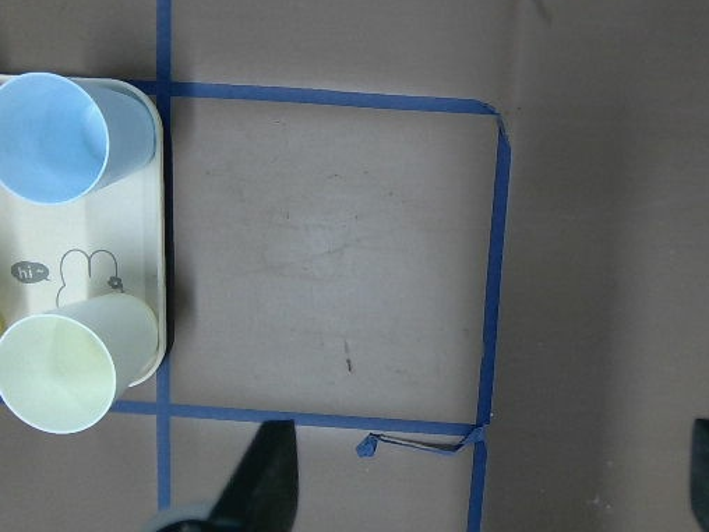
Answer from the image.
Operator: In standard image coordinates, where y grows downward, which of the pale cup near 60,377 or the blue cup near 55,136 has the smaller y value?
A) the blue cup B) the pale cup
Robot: A
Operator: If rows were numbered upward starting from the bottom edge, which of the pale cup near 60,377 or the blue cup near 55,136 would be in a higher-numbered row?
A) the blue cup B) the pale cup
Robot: A
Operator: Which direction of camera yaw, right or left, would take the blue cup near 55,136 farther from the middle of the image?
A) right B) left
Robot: A
